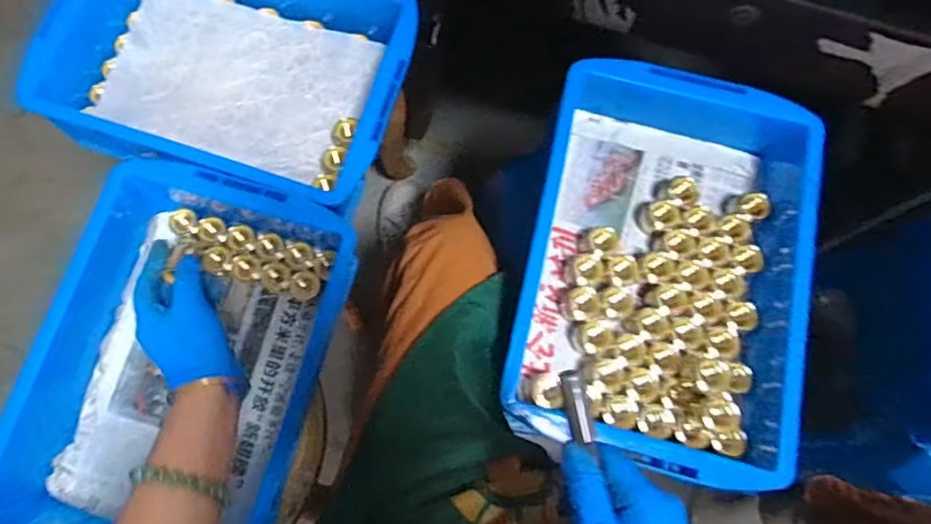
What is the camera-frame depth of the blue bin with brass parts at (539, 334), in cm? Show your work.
Opposite edges: (730, 82), (648, 467)
Actual size across the view ≈ 37.7 cm
Size in the image = √((730 − 648)² + (467 − 82)²) = 394 px
Focal length ≈ 570 px
Distance from the camera = focal length × actual size / size in the image = 570 × 37.7 / 394 = 54.5 cm
